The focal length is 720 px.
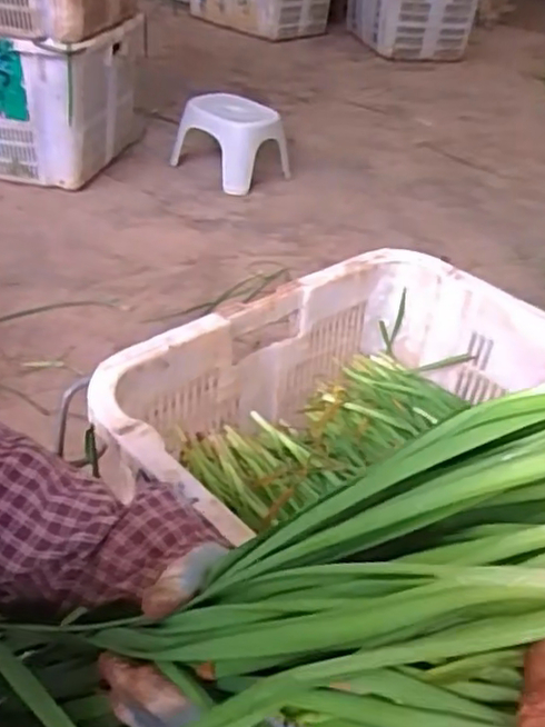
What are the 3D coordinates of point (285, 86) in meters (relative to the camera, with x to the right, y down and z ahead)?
(0.047, -1.009, 2.547)

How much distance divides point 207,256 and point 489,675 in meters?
1.38

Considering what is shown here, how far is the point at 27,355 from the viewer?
123.7 centimetres

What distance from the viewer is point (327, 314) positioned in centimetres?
83.4

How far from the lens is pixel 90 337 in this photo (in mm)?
1296

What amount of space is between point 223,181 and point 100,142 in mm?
315

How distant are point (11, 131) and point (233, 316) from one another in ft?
3.71

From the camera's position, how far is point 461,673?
230 mm

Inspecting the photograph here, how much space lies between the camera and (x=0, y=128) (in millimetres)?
1583

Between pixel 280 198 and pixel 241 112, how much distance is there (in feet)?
0.79

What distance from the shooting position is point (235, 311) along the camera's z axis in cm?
72.5

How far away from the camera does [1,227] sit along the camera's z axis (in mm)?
1545

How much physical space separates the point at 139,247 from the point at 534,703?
1.41 m

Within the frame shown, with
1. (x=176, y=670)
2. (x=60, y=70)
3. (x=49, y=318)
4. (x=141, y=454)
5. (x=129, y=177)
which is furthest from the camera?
(x=129, y=177)

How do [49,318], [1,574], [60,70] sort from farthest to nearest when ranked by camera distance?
[60,70]
[49,318]
[1,574]

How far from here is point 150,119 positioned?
2.18 metres

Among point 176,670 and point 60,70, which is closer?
point 176,670

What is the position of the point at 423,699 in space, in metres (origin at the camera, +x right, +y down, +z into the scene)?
(0.048, 0.106, 0.232)

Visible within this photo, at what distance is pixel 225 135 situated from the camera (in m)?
1.77

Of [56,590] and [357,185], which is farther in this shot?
[357,185]

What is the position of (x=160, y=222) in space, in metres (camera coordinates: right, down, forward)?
(-0.258, -0.327, 1.642)

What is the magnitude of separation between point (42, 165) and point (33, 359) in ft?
2.18

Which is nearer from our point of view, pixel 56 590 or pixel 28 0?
pixel 56 590
